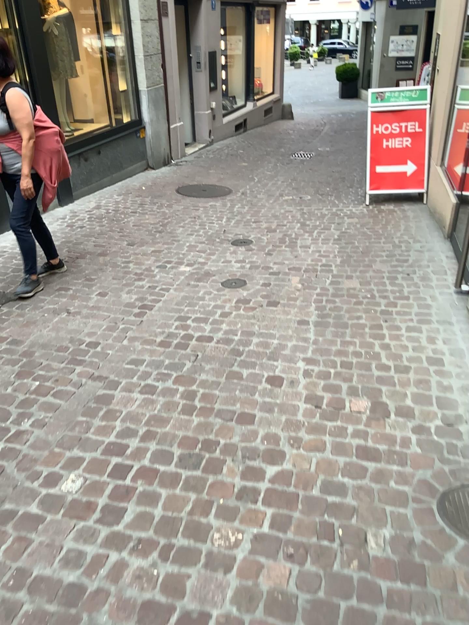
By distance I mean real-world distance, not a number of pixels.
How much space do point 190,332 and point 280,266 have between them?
1.21m

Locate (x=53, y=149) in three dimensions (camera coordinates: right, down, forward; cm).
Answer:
(-120, -105, 347)

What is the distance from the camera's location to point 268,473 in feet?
6.74

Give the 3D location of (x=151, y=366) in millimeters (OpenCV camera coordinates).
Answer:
(-442, 326, 2803)

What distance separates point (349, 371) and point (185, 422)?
0.90m

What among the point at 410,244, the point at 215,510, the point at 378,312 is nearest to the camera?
the point at 215,510

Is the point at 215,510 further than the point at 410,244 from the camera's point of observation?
No

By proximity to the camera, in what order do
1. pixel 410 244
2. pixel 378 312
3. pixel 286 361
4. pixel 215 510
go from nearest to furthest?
1. pixel 215 510
2. pixel 286 361
3. pixel 378 312
4. pixel 410 244

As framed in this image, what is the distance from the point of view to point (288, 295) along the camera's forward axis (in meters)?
3.57

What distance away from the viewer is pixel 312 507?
189 centimetres

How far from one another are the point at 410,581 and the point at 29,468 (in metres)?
1.47

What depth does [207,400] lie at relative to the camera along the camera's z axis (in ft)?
8.25

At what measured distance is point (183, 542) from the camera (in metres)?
1.76

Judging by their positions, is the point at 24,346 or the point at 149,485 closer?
the point at 149,485

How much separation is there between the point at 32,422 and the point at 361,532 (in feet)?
4.92

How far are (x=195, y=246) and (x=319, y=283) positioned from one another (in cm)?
129

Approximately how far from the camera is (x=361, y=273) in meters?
3.84

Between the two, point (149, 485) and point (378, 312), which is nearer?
point (149, 485)

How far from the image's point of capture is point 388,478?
2006 mm

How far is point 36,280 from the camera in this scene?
12.6ft

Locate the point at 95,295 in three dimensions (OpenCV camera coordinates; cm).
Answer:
(-97, -7, 365)

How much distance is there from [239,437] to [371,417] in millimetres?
607

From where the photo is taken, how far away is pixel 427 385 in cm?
255
